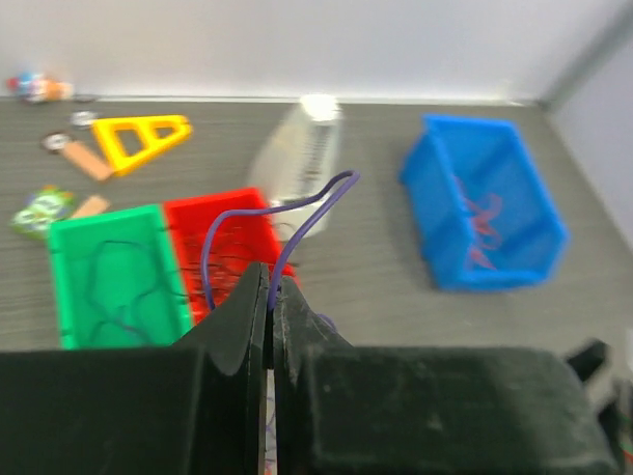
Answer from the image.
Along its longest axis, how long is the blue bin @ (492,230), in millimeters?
252 millimeters

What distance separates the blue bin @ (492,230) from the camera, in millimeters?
694 millimeters

